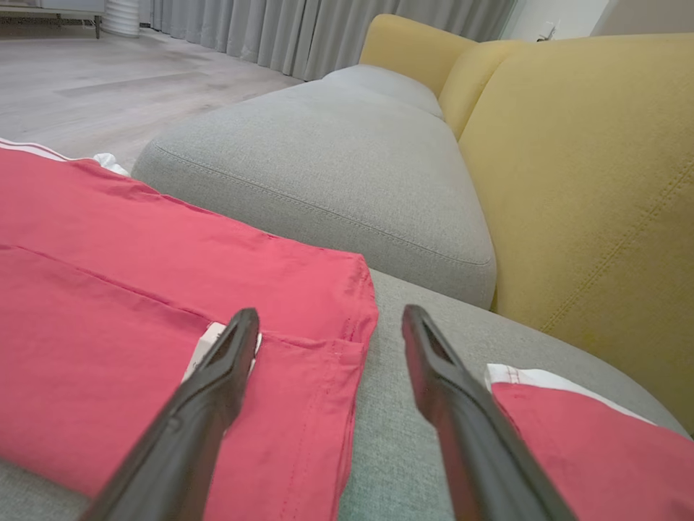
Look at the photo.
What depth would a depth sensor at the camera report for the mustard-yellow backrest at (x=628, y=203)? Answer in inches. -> ~15.1 inches
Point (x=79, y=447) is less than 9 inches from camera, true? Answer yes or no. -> yes
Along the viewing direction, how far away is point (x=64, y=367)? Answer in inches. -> ~5.3 inches
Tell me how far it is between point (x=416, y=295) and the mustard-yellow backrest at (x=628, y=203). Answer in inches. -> ~10.1 inches
